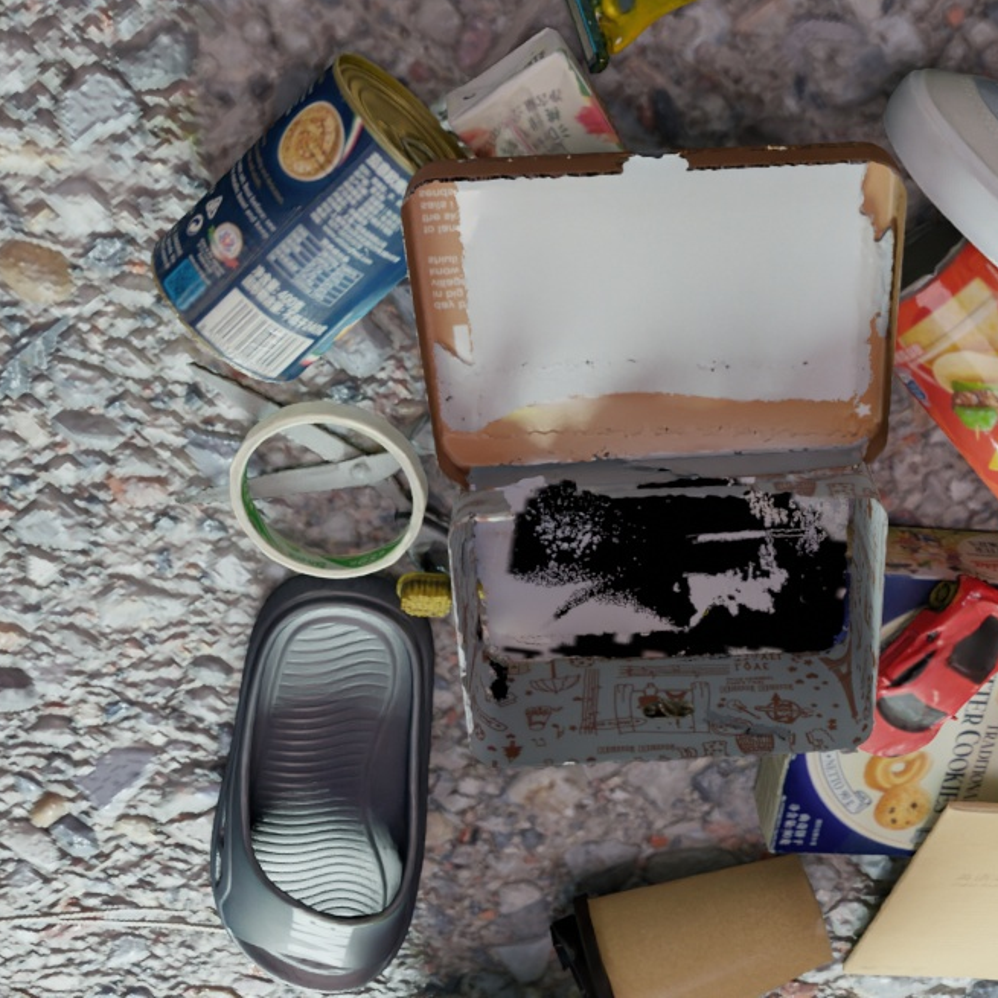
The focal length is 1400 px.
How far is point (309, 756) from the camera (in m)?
0.649
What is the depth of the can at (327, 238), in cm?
53.9
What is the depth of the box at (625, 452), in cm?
55.8
